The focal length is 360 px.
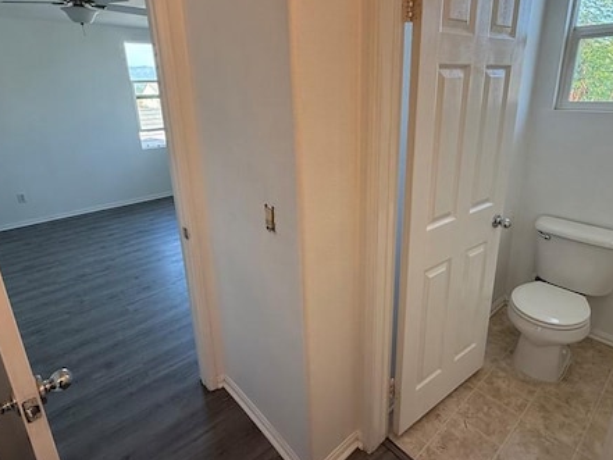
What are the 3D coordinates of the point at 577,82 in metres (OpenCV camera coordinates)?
(1.53, -0.84, 1.96)

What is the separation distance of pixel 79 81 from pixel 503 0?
4.89 metres

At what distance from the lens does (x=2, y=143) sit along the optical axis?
165 inches

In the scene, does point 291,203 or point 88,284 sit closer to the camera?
point 291,203

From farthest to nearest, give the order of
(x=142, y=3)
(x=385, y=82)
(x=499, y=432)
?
1. (x=142, y=3)
2. (x=499, y=432)
3. (x=385, y=82)

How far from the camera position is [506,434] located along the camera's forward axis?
1.74 metres

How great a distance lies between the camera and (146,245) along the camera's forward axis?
3.90 meters

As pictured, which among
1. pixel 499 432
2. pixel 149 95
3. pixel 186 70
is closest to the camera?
pixel 186 70

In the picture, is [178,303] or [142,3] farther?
[142,3]

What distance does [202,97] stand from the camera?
1427mm

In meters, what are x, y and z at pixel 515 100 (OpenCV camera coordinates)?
(0.92, -0.57, 1.53)

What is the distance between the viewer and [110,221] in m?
4.62

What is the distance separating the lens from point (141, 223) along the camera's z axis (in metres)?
4.55

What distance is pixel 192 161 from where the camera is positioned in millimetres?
1587

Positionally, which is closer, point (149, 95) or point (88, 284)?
point (88, 284)

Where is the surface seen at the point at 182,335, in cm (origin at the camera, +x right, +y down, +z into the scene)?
(-81, 68, 248)

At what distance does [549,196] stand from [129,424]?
2.62 m

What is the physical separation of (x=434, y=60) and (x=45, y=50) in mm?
4861

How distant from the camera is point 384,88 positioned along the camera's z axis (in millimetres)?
1091

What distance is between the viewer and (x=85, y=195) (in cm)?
490

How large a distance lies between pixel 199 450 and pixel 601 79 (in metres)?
2.75

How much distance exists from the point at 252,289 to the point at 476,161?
106 centimetres

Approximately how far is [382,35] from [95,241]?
3.99m
